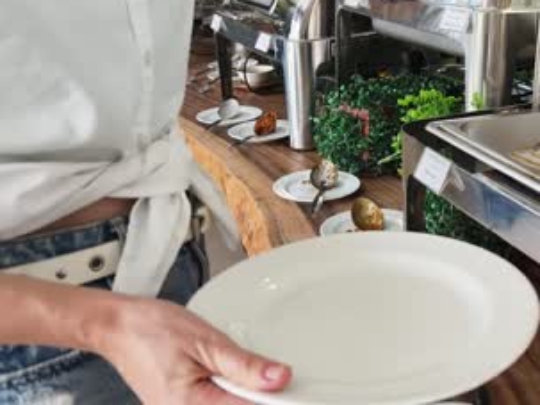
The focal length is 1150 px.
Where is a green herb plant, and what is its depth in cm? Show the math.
Position in the image: (369, 120)
Edges: (321, 154), (444, 77)
Span in the image = √((444 - 321)² + (154 - 77)²) = 145 px
Physical span ≈ 25.1 cm
Depth = focal length · physical span / span in the image = 1150 · 25.1 / 145 = 199.1 cm
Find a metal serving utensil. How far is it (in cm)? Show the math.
Position in the image: (323, 181)
Edges: (314, 213), (328, 161)
Span in the image = √((328 - 314)² + (213 - 161)²) = 54 px
Physical span ≈ 9.0 cm
Depth = focal length · physical span / span in the image = 1150 · 9.0 / 54 = 191.7 cm
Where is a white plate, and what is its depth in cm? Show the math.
Position in the image: (309, 191)
Edges: (273, 188), (359, 186)
Span in the image = √((359 - 273)² + (188 - 186)²) = 86 px
Physical span ≈ 14.4 cm
Depth = focal length · physical span / span in the image = 1150 · 14.4 / 86 = 192.6 cm
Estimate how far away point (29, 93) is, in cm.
116.8
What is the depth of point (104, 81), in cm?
119.4
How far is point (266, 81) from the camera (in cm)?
269.7
